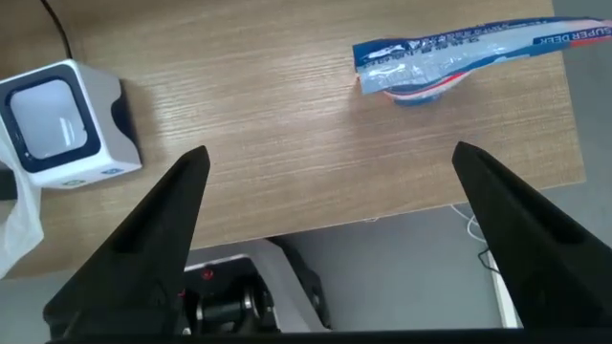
Input: I want to know how far point <576, 171> is from point <464, 136>. In cm, please. Roughly is fine.
Output: They're about 13 centimetres apart.
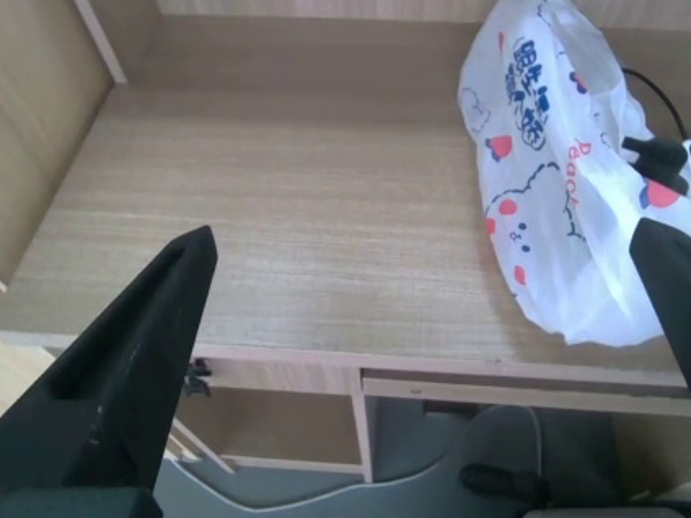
Input: I want to know how far point <558, 465> is from point <264, 136>. In cm, please. Roughly is fine.
Output: They're about 78 centimetres apart.
